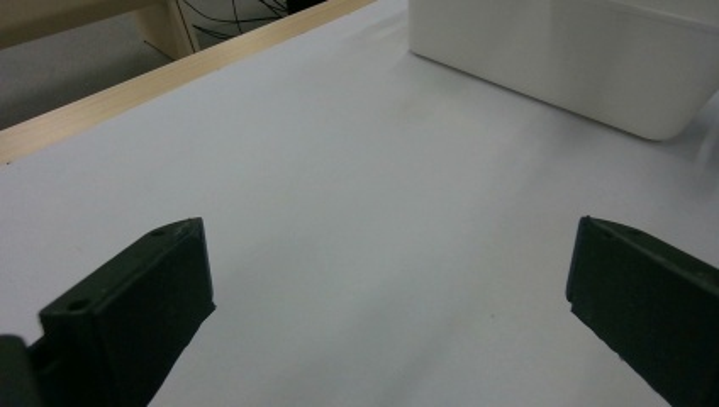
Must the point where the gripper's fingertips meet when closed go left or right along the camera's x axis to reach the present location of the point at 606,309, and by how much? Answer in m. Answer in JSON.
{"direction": "right", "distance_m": 0.046}

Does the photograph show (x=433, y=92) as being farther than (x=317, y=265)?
Yes

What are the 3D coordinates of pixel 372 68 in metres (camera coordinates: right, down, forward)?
(0.013, -0.146, 0.397)

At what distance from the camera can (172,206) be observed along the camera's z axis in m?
0.269

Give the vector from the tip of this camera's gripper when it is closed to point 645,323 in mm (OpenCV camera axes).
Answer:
(47, 16, -41)

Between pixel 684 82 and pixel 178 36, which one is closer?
pixel 684 82

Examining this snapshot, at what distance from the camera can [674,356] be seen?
0.222 feet

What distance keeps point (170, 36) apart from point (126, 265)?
1.928m

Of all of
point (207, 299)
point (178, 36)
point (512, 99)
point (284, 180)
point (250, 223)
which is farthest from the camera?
point (178, 36)

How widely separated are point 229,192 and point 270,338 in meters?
0.121

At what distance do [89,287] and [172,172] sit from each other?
0.256 meters

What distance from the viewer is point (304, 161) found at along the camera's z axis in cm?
30.0

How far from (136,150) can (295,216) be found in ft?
0.531

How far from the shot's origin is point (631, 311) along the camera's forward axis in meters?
0.076

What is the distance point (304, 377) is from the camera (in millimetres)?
189

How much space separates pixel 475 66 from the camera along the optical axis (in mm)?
363

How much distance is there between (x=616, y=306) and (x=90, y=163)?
1.176 feet

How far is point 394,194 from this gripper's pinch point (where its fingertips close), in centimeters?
16.3

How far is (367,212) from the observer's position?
264 millimetres

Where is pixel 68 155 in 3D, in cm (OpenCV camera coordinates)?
(-24.5, -4.1, 30.8)

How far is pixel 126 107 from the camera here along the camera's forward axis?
38.3 centimetres

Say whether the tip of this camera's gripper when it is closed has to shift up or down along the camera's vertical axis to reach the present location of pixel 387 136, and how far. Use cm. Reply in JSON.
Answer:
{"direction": "up", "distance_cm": 6.6}

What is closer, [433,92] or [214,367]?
[214,367]

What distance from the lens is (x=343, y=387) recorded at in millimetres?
186

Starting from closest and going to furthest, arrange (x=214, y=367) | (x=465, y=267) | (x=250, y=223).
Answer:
(x=214, y=367) < (x=465, y=267) < (x=250, y=223)

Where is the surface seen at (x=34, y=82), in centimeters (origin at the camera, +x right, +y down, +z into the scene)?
(-150.5, -56.3, 169.3)

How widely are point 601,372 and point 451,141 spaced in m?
0.194
